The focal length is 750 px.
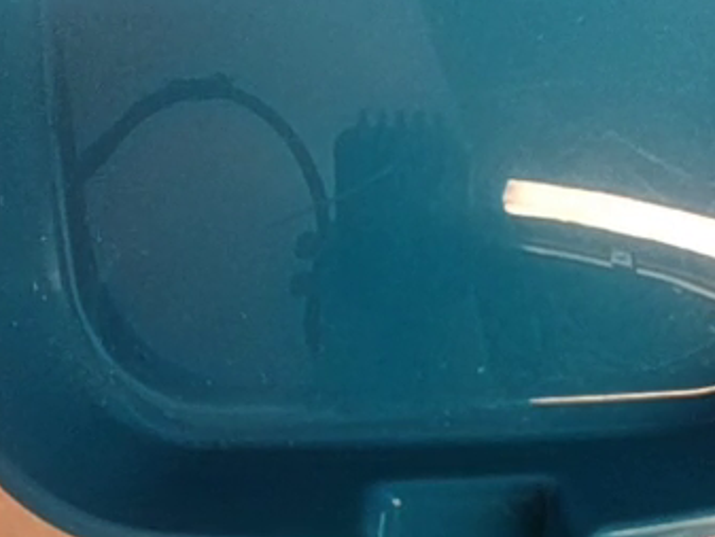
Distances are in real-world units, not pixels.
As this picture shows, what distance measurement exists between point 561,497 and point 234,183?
5.1 centimetres

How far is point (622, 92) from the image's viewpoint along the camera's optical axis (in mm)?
86

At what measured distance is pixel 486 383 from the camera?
0.09m

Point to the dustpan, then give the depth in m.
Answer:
[419,158], 0.087 m

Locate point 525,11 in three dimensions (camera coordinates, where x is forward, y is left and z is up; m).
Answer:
(0.087, -0.020, 0.032)

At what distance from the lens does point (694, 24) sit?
0.279 ft

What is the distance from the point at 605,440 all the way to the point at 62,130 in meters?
0.07

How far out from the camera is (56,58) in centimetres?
8.9

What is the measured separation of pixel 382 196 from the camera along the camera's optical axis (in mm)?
87

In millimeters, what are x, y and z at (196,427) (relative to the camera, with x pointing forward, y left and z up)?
(87, 19, -18)

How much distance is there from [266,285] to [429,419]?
0.081 feet

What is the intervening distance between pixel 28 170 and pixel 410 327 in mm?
51

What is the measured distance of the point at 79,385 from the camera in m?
0.08

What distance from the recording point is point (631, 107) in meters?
0.09

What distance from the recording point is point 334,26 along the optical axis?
0.09 metres
